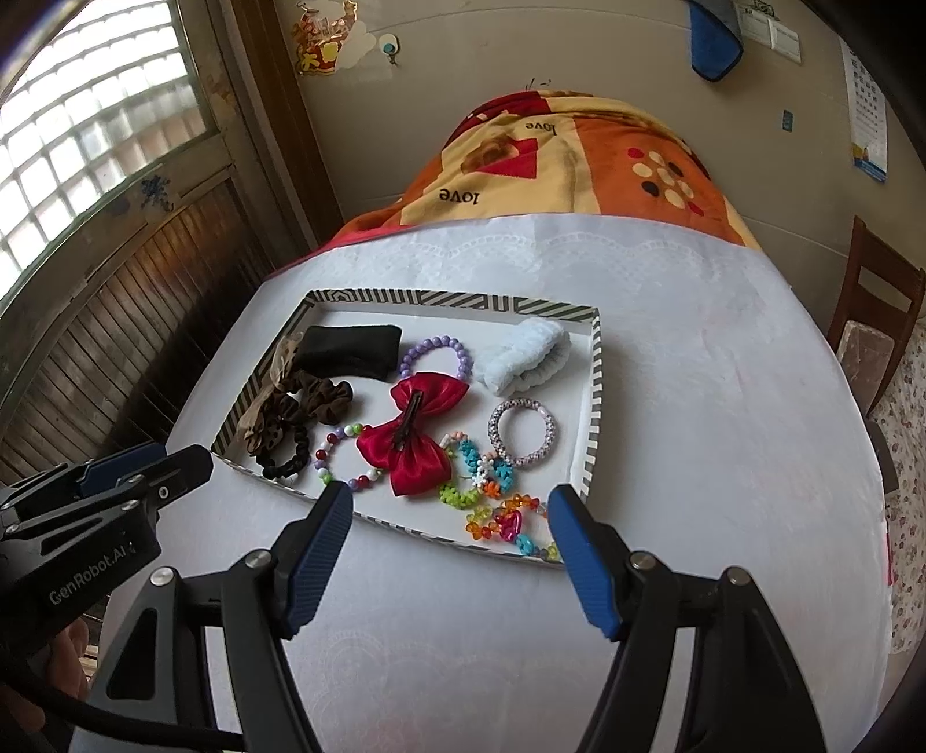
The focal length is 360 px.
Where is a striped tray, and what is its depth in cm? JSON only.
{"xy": [474, 317], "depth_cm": 36.5}
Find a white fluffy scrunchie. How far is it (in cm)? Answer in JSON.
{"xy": [532, 354], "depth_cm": 28.5}
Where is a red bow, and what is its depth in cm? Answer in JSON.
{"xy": [397, 445], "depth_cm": 27.6}
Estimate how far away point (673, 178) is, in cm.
38.2
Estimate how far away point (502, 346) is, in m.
0.304
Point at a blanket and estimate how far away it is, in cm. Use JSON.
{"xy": [528, 153], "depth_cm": 42.6}
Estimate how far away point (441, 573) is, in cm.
23.2
